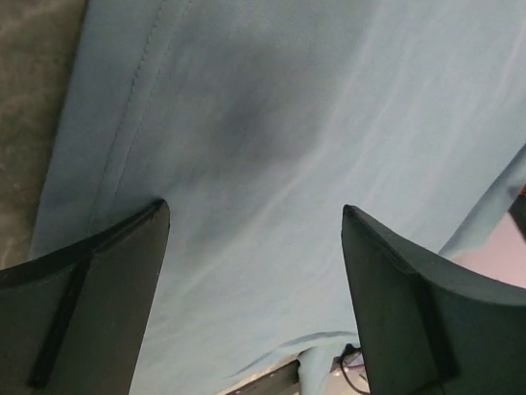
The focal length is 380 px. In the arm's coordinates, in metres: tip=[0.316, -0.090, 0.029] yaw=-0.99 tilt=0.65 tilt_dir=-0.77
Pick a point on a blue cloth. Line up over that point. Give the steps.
Blue cloth: at (267, 82)
Going straight down, the gripper lands at: (222, 178)
Error right in the picture ~ 0.023 m
Error up in the picture ~ 0.040 m
Picture right, in the arm's axes = (cos(yaw), sin(yaw)) = (cos(-0.99), sin(-0.99)) = (0.549, -0.836)
Picture up, in the arm's axes = (-sin(yaw), cos(yaw)) = (0.836, 0.549)
Move = error right * picture right + error up * picture up = 0.023 * (0.549, -0.836) + 0.040 * (0.836, 0.549) = (0.046, 0.003) m
Target = tip + move = (0.316, -0.090) + (0.046, 0.003) = (0.362, -0.087) m
Distance to move = sqrt(0.046**2 + 0.003**2) = 0.046 m
Lined up before the move (within 0.02 m)? 0.046 >= 0.02, so no
